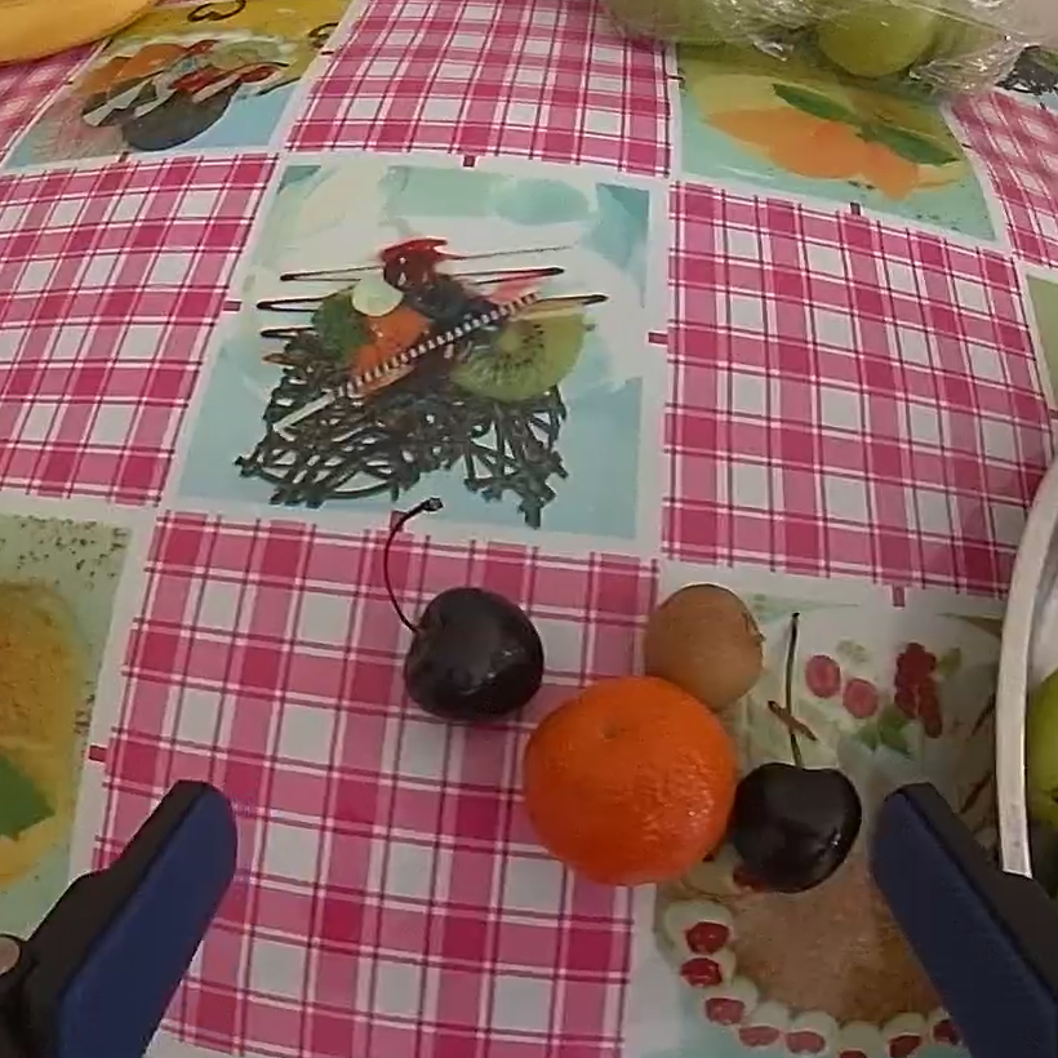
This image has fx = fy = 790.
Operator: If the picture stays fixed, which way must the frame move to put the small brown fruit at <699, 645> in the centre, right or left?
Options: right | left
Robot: right
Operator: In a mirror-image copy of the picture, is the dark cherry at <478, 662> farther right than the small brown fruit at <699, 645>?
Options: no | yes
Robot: yes
